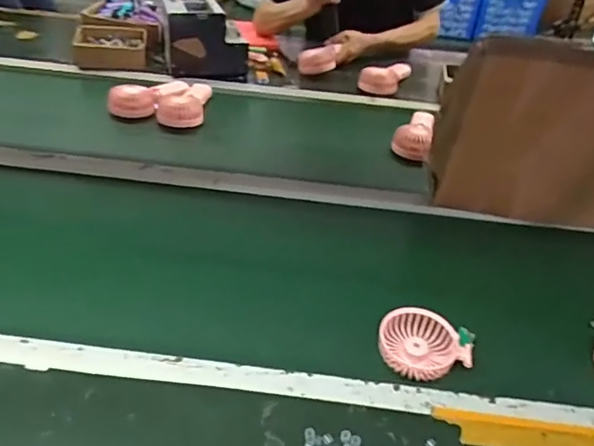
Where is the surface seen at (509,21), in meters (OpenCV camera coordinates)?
(0.958, -0.910, 2.395)

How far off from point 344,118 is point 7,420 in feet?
2.517

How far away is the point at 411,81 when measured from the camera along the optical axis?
129.5 cm

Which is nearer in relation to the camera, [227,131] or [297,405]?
[297,405]

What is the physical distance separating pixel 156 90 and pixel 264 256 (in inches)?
15.71

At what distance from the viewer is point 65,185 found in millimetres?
827

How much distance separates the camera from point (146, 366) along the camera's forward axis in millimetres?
561

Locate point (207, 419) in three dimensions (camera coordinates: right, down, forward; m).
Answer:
(-0.088, 0.192, 0.518)

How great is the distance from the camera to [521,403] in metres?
0.569

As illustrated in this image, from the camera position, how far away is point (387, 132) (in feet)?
3.345

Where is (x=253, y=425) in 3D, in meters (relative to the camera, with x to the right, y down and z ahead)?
(-0.043, 0.197, 0.516)

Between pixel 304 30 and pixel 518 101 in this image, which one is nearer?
pixel 518 101

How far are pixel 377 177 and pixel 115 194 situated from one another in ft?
1.563

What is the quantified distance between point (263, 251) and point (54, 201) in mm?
337

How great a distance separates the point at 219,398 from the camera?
538mm

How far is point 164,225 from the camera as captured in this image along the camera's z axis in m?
0.854

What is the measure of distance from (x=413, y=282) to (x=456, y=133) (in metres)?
0.345

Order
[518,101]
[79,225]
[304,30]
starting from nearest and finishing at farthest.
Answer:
[518,101], [79,225], [304,30]

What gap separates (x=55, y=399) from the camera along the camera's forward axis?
51.8cm

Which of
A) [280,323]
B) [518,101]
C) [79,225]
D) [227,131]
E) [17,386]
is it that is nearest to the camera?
[17,386]

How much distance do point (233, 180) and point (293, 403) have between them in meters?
0.427

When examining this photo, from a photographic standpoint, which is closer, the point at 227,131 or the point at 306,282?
the point at 306,282

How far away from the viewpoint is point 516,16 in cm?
237.8
